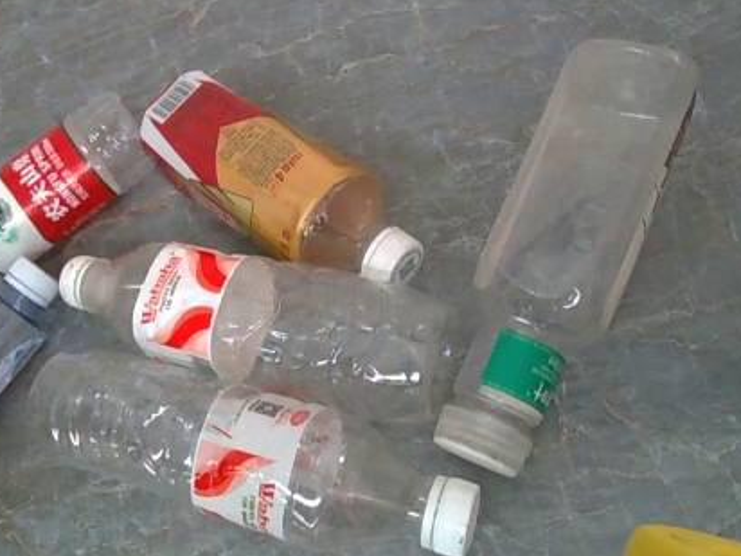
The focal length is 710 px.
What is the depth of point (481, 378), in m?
0.31
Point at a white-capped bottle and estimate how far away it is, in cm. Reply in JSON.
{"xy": [294, 470], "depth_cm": 29.8}
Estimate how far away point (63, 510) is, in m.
0.40
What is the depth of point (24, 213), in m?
0.43
